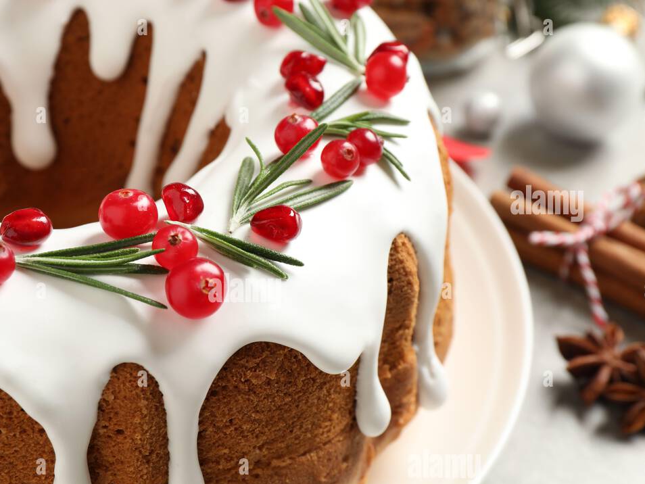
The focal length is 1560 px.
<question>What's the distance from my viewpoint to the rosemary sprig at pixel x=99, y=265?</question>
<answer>33.8 cm.</answer>
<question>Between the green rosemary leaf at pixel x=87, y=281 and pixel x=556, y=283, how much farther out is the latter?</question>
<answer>16.4 cm.</answer>
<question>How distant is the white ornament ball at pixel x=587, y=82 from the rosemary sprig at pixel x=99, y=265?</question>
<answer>24.4 cm.</answer>
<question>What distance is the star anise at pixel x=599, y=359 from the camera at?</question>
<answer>45.8 cm.</answer>
